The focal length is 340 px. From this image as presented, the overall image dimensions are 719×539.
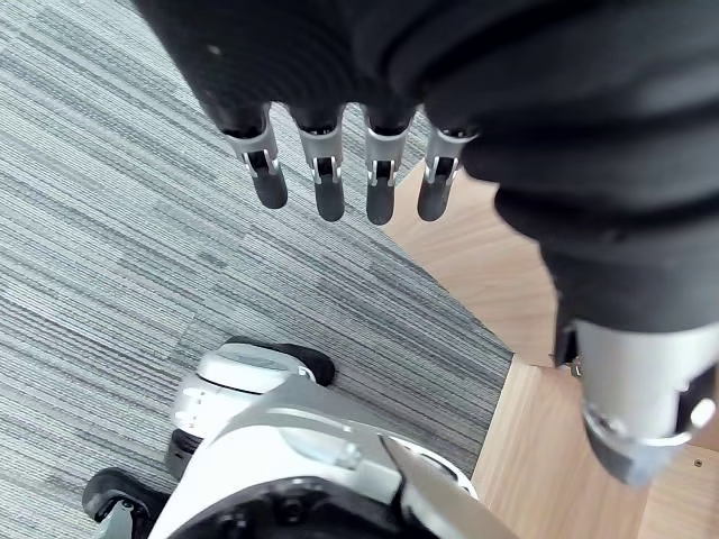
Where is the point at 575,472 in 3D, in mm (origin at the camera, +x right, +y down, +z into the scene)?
(392, 364, 644)

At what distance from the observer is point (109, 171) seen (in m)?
0.545

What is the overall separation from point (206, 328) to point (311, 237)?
236 mm

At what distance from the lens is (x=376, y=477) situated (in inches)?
4.17

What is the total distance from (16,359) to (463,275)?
0.666 meters

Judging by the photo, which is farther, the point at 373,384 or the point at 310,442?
the point at 373,384

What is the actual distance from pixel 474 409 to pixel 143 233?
675 millimetres

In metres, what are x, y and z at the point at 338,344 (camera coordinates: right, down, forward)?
(-0.054, 0.116, 0.614)

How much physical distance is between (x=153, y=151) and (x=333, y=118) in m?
0.590

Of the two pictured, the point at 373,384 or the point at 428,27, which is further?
the point at 373,384

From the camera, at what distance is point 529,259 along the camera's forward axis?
1.380 ft

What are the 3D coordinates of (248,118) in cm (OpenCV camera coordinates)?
(-3.5, -4.7, 9.9)

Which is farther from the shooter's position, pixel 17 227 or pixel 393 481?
pixel 17 227

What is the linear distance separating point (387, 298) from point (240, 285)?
0.870 ft

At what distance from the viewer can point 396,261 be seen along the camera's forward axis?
0.672 metres

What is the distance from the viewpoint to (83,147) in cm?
53.9

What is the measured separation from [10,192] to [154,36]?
0.351m

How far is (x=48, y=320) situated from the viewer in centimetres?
49.3

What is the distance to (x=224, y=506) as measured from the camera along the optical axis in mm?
98

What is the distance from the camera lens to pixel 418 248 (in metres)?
0.581

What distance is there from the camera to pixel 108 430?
1.620 ft

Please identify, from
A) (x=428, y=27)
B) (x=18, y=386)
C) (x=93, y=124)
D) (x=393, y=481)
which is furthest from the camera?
(x=93, y=124)

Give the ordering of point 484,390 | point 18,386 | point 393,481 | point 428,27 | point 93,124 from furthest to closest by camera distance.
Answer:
point 484,390, point 93,124, point 18,386, point 393,481, point 428,27
